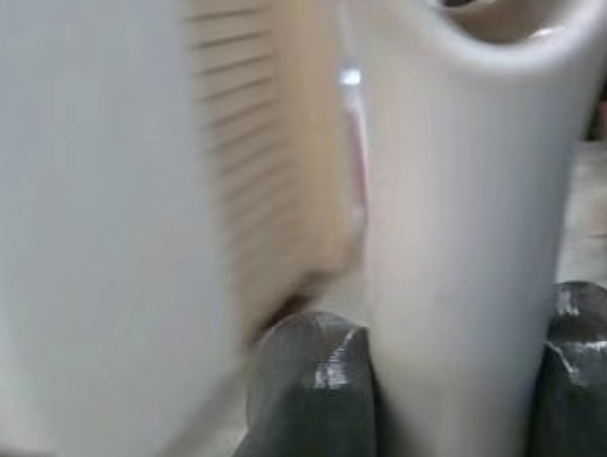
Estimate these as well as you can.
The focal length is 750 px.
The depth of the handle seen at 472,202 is 6.7 centimeters.
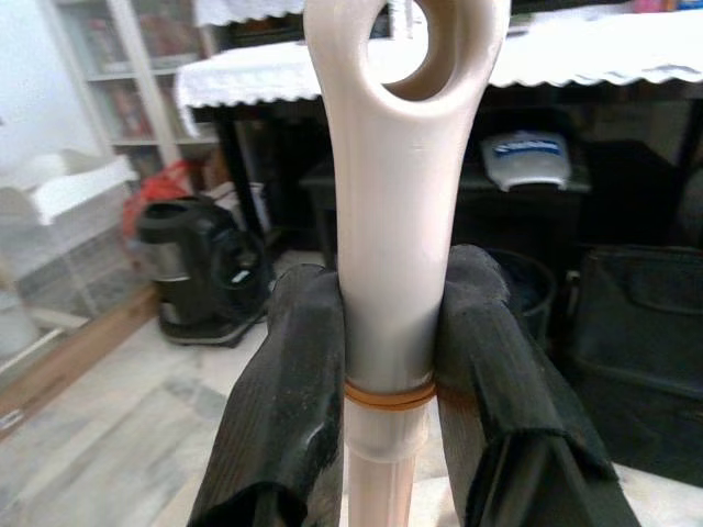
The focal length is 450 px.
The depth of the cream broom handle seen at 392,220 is 7.3 centimeters.
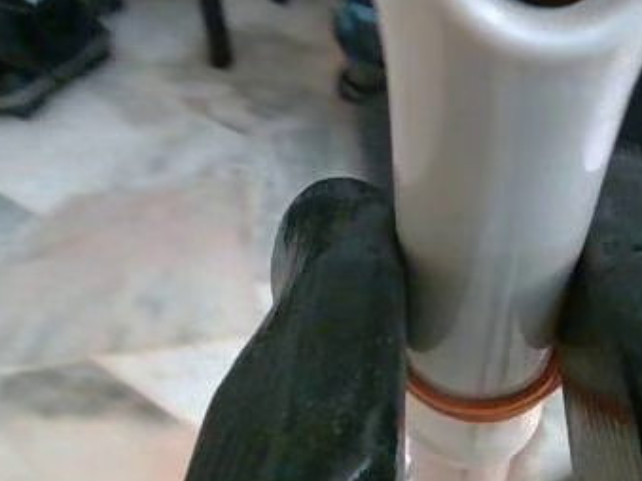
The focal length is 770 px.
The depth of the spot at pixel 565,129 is 6.2 centimeters.
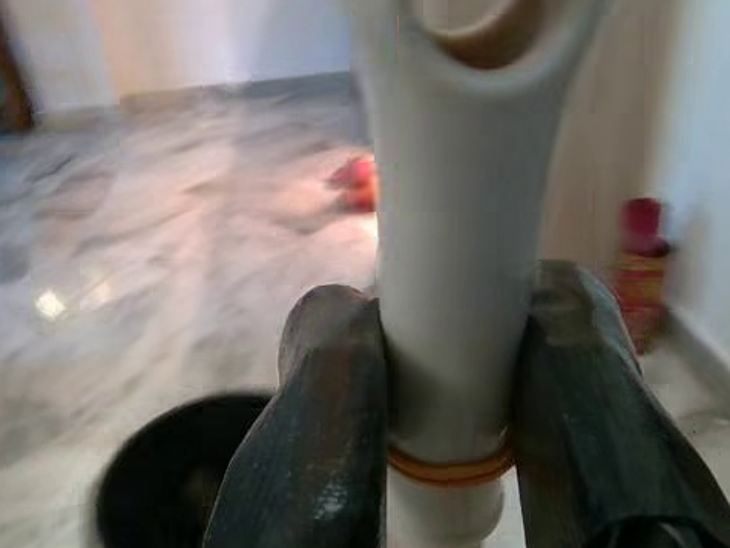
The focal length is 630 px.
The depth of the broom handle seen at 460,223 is 6.9 centimeters.
